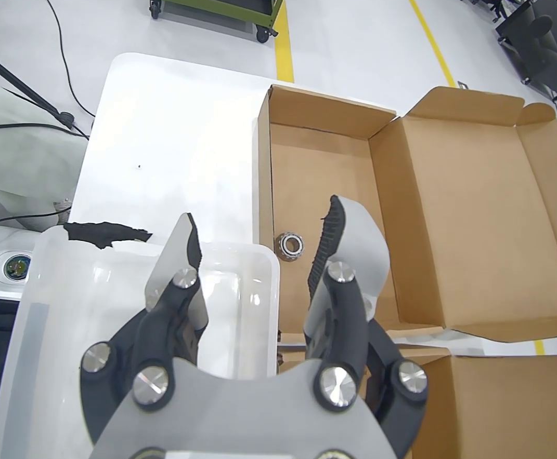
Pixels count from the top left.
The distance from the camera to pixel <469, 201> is 35.7 centimetres.
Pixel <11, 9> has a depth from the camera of 86.7 centimetres.
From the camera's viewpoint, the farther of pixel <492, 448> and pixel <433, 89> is pixel <433, 89>.
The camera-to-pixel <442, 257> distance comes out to 32.9 centimetres.
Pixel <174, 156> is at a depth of 32.6 centimetres.
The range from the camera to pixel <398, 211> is 37.8 centimetres.
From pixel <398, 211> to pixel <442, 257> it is 8.6 centimetres.
